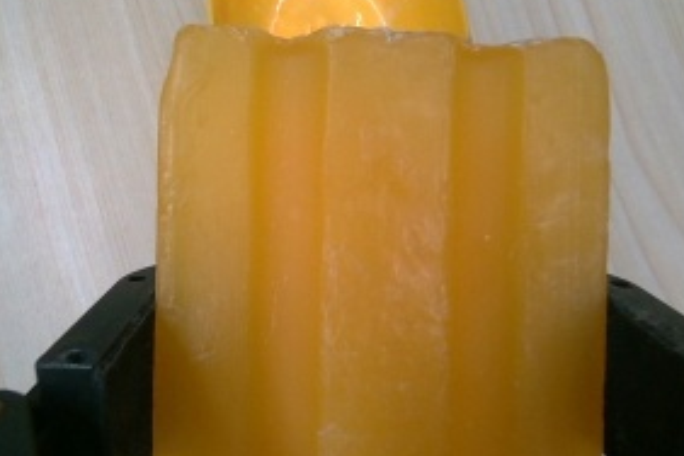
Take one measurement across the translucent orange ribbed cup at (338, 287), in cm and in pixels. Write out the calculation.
Actual size ≈ 6.4 cm
Opposite edges: (156, 284), (605, 292)
Apparent size = √((605 − 156)² + (292 − 284)²) = 449 px
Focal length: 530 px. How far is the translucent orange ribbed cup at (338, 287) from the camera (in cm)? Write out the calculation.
Distance from the camera = focal length × actual size ÷ apparent size = 530 × 6.4 ÷ 449 = 7.6 cm
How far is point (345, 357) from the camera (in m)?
0.073
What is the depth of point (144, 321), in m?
0.076
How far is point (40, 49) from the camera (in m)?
0.207
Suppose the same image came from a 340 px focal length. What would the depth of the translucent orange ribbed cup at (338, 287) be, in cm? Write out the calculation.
Distance from the camera = focal length × actual size ÷ apparent size = 340 × 6.4 ÷ 449 = 4.8 cm
